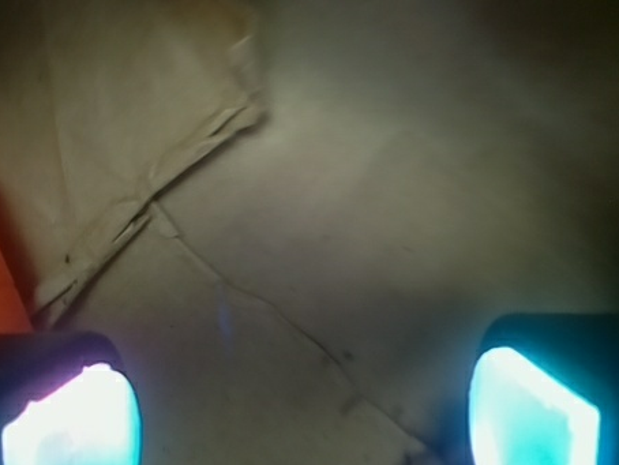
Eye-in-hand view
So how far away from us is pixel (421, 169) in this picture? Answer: approximately 11.4 centimeters
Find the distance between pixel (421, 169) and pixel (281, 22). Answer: approximately 5.1 centimeters
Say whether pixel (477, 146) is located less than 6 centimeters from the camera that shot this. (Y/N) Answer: N
